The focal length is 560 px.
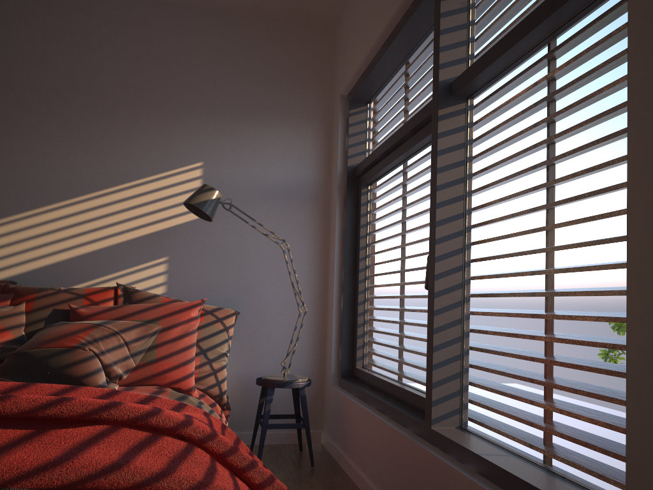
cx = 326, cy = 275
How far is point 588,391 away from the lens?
1505 mm

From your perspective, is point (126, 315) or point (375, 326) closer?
point (126, 315)

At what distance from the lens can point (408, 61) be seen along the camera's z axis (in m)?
3.01

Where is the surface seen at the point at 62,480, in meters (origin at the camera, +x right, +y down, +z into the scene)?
(-0.68, 0.53, 1.46)

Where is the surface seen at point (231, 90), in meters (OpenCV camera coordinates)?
(-0.65, -1.25, 3.83)

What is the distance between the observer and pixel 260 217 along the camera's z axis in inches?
151

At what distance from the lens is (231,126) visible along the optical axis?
381cm

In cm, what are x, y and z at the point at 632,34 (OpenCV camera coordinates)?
(63, -50, 116)

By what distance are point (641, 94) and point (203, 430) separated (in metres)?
1.46

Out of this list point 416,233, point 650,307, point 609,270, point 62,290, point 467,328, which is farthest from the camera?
point 62,290

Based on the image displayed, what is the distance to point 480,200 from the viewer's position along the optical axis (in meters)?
2.15

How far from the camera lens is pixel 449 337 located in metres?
2.24

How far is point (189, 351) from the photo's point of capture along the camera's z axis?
300 centimetres

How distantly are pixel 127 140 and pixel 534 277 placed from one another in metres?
2.85

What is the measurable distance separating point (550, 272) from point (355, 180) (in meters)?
2.17

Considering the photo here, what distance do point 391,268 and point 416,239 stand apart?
39 centimetres

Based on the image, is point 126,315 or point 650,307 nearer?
point 650,307

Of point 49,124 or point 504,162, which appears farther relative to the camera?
point 49,124

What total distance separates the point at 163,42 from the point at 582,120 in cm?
303

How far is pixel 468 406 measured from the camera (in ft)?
7.13

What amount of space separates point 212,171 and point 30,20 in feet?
4.78

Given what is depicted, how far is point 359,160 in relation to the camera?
374cm

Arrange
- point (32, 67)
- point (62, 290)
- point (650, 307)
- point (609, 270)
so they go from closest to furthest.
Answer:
point (650, 307) < point (609, 270) < point (62, 290) < point (32, 67)
